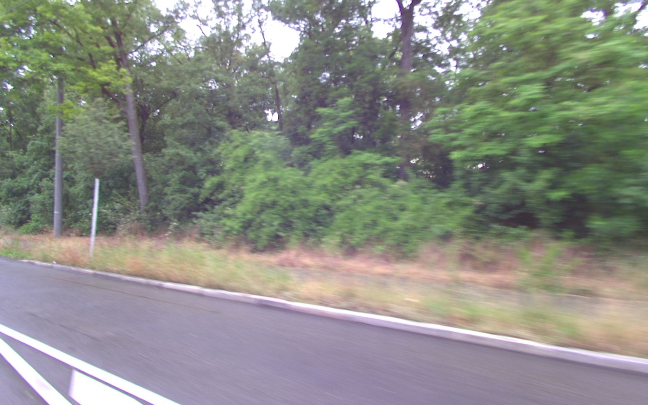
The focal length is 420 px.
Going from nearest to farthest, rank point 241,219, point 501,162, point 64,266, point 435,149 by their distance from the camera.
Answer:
point 64,266 < point 501,162 < point 241,219 < point 435,149

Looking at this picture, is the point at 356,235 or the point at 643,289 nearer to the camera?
the point at 643,289

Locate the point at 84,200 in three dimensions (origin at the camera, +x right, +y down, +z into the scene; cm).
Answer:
(-1632, -14, 2798)

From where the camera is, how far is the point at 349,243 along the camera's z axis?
1361 cm

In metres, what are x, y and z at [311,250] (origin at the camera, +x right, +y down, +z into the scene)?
(-0.42, 1.49, 13.50)

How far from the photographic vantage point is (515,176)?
1025cm

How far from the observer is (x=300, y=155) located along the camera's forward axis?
820 inches

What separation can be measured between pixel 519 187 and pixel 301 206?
7057mm

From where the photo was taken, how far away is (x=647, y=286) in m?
8.29

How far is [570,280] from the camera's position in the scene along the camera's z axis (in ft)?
29.6

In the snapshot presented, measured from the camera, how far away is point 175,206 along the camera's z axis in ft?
60.2

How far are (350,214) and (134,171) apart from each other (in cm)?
1870

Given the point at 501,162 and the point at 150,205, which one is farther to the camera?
the point at 150,205

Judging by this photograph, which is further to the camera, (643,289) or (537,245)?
(537,245)

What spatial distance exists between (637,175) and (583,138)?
159 centimetres

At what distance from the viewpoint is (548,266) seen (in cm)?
869

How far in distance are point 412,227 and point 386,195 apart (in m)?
1.77

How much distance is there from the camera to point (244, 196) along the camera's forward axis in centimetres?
1612

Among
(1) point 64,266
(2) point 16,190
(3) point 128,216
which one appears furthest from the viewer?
(2) point 16,190

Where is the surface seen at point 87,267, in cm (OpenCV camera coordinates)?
(-623, 166, 1084)

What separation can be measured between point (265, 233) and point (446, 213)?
5891mm

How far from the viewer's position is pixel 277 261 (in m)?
12.9

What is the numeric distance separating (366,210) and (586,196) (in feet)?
18.5
